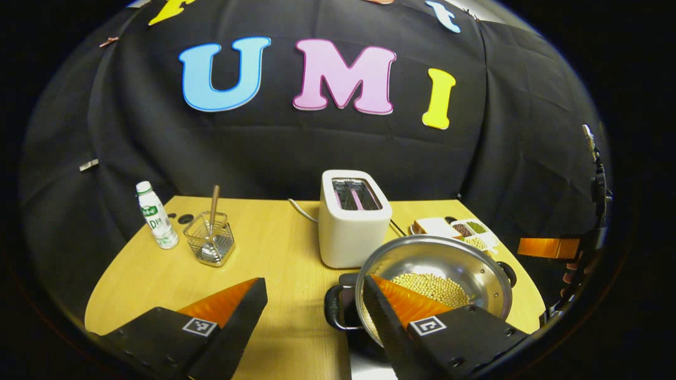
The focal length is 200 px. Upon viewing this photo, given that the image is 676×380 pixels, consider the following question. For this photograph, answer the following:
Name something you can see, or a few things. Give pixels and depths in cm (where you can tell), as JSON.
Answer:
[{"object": "black induction cooktop", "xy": [373, 369]}, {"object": "steel pot", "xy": [432, 257], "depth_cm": 32.1}, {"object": "white toaster", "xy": [351, 230], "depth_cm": 35.8}, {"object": "wire utensil basket", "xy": [210, 239]}, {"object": "bottle", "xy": [156, 214], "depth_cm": 31.9}]

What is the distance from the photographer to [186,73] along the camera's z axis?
422 millimetres

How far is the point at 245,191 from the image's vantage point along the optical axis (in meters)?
0.747

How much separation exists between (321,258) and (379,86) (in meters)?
0.662

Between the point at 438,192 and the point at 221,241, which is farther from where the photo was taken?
the point at 438,192

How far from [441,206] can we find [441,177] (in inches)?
11.33

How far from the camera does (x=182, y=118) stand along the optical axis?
1.678ft

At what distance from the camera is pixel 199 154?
0.607 meters

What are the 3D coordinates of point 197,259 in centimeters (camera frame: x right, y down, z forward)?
(-33.2, 19.1, 36.8)

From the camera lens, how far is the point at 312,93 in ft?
1.995

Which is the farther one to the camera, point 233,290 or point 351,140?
point 351,140

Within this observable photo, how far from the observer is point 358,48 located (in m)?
0.536

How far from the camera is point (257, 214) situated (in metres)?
0.586

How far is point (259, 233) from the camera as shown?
0.506 metres

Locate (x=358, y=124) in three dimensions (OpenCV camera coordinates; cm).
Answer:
(7.7, -27.1, 70.2)

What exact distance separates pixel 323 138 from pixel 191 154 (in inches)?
19.88

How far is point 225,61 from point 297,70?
259 millimetres

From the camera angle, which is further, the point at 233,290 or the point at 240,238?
the point at 240,238
